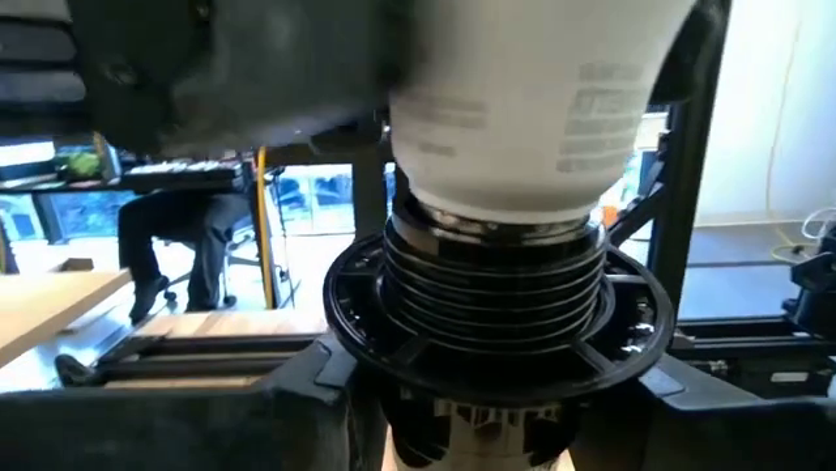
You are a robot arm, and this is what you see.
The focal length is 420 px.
the black socket at (x=497, y=343) lateral offset ... Right by 0.2 centimetres
